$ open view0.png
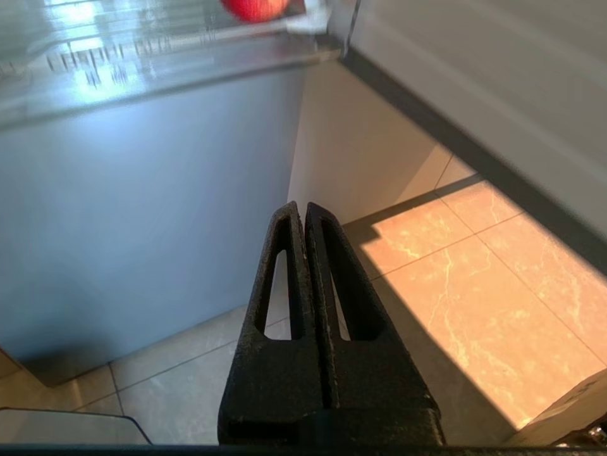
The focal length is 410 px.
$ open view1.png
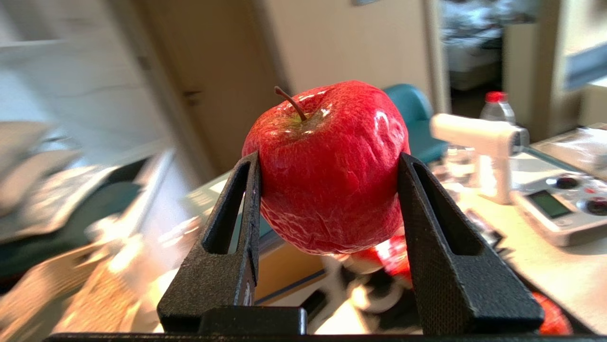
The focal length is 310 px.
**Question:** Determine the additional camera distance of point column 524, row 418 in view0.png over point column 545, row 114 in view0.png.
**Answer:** 74.3 centimeters.

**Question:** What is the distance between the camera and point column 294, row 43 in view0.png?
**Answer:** 60.3 centimeters.

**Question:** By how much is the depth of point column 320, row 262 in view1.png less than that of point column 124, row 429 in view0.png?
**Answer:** 13.1 centimeters.

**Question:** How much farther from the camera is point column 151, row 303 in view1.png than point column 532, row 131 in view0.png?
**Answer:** 38.7 centimeters.

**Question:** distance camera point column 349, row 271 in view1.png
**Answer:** 71.9 centimeters.

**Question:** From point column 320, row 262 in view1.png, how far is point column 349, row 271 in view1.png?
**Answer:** 7.3 centimeters.

